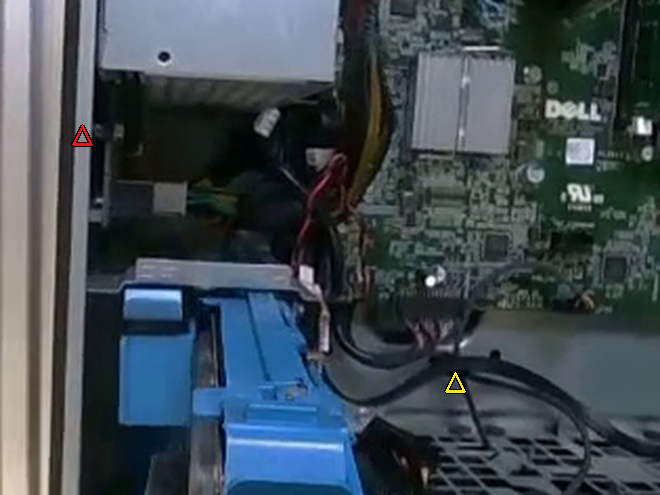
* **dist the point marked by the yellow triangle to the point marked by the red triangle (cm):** 25.0
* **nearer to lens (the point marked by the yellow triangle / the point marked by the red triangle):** point marked by the red triangle
